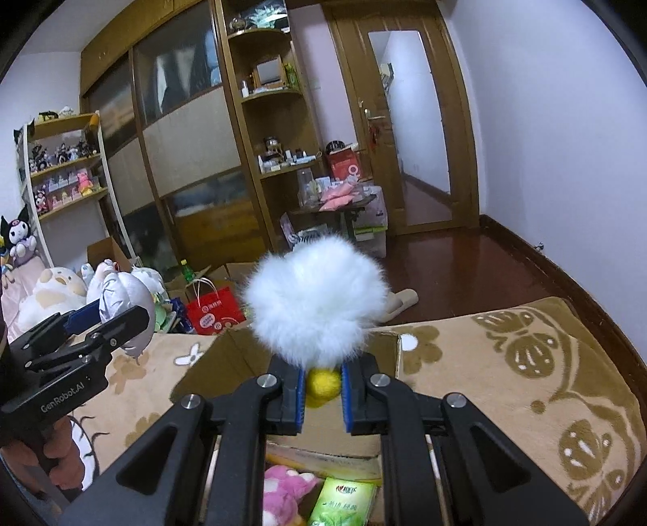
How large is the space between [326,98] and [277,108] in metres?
0.455

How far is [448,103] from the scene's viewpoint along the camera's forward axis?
1364mm

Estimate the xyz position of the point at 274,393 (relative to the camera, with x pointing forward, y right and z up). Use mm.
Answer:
(71, -15, -40)

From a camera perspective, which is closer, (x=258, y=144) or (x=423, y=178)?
(x=258, y=144)

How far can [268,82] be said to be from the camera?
1.134m

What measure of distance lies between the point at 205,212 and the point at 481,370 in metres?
1.562

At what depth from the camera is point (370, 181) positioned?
1582mm

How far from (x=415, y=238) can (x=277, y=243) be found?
3.539 ft

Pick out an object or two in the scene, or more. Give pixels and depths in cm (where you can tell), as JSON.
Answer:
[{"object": "green tissue pack", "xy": [345, 501]}, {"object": "white pom-pom keychain", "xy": [316, 298], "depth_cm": 9.5}, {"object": "pink plush", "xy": [283, 493]}]

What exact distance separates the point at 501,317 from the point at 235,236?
4.603ft

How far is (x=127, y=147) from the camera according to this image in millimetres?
1147

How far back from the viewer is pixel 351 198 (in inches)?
41.32

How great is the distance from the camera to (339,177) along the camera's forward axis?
1561mm

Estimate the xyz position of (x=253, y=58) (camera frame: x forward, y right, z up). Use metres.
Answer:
(1.055, -0.414, 1.255)

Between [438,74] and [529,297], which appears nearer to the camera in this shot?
[529,297]

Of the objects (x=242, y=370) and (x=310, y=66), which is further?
(x=310, y=66)

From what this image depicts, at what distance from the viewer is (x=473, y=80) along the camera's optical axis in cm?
118.9

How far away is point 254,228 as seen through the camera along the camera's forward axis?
1.389 meters
